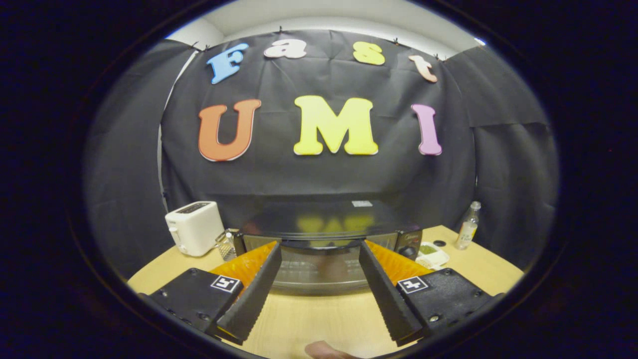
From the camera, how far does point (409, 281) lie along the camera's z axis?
0.207 feet

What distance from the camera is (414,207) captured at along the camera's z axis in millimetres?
672

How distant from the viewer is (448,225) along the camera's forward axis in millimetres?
700

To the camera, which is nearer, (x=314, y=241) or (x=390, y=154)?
(x=314, y=241)

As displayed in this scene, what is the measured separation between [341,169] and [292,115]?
1.064 feet

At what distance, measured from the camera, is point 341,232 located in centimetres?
25.5

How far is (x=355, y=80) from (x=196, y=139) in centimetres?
82.1

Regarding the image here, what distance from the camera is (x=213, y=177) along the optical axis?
0.578 meters

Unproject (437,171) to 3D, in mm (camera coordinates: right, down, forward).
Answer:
(579, -60, 660)

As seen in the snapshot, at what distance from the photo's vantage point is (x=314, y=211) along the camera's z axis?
0.373 m

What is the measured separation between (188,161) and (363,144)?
0.811 m

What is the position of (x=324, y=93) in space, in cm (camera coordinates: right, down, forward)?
(0.5, -44.3, 60.8)

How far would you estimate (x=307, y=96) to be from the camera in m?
0.600

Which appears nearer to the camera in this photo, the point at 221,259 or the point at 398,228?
the point at 398,228

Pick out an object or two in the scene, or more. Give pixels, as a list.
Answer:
- tabletop [319, 319]

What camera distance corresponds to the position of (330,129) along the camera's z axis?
619 millimetres

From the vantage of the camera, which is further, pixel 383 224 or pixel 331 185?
pixel 331 185

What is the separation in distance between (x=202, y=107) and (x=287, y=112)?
1.558 feet
